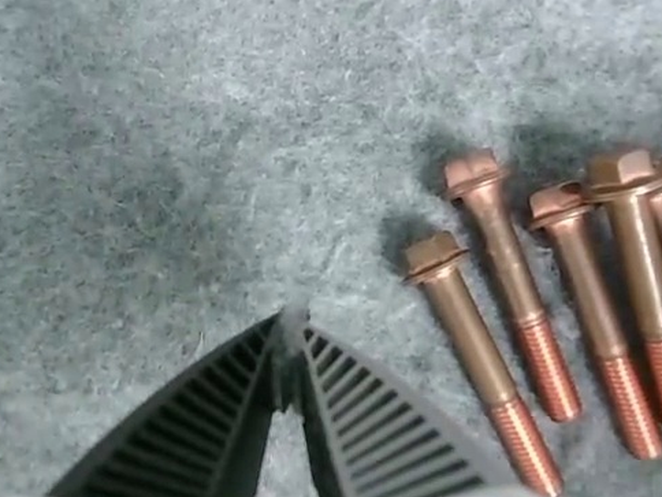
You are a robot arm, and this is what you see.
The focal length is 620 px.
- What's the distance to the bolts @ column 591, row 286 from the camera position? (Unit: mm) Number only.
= 166
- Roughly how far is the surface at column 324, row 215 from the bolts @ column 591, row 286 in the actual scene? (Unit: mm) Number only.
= 74
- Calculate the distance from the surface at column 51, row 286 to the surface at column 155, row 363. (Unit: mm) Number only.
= 39
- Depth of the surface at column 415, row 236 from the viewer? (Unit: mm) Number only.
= 178
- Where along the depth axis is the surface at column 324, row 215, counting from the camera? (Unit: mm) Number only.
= 180
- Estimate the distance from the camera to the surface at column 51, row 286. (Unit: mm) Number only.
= 181
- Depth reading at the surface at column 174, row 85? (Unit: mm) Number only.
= 187
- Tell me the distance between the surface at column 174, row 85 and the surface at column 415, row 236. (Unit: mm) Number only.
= 86
